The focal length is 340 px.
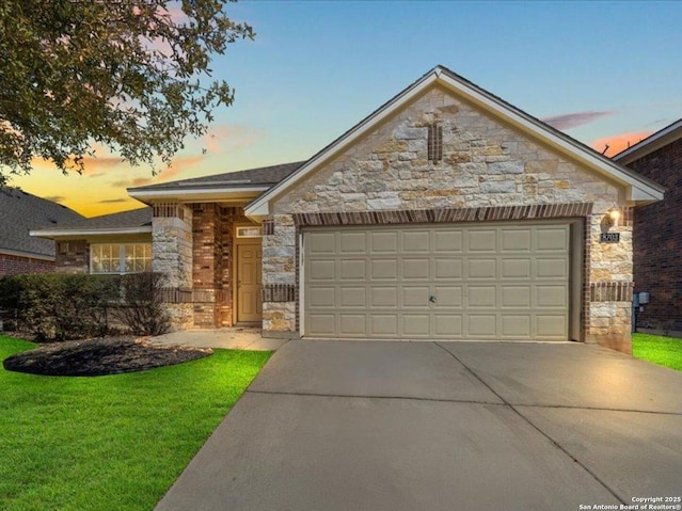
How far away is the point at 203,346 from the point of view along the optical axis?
24.8 ft

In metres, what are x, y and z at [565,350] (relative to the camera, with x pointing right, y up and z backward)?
(4.61, -1.96, -7.09)

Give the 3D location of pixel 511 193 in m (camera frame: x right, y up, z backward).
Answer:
(3.89, 1.41, -7.83)

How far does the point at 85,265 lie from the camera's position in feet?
39.5

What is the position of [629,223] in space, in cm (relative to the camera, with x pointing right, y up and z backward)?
(632, 70, -756)

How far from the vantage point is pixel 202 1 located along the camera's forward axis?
5649 mm

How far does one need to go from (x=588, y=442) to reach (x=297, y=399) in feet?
10.8

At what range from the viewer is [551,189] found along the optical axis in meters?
7.75

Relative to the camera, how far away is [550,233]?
7883 mm

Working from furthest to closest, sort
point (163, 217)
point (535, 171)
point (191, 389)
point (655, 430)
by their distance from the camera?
1. point (163, 217)
2. point (535, 171)
3. point (191, 389)
4. point (655, 430)

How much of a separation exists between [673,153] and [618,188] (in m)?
5.59

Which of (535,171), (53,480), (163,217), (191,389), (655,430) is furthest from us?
(163,217)

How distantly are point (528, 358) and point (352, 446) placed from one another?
463cm

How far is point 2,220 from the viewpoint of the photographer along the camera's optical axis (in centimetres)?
1794

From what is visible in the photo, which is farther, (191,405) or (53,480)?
(191,405)

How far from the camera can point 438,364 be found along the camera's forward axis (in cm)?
614

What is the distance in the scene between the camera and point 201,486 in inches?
109

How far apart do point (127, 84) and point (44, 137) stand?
9.09 feet

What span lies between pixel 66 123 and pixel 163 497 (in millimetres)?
6346

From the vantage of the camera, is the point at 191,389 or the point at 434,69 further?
the point at 434,69

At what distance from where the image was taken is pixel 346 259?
8.39m

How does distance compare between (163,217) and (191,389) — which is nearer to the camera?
(191,389)

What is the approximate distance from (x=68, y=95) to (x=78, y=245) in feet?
28.8
